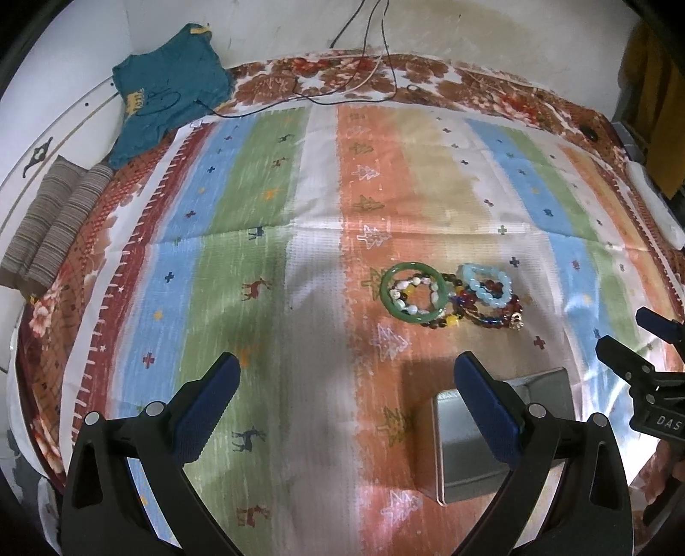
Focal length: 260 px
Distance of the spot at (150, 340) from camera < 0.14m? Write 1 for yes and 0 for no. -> 0
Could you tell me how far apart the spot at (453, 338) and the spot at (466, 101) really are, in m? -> 0.701m
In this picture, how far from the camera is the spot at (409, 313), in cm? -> 26.3cm
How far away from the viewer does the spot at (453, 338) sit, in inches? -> 10.1in
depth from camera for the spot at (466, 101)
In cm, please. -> 57.0cm
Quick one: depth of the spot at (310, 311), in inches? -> 10.4in
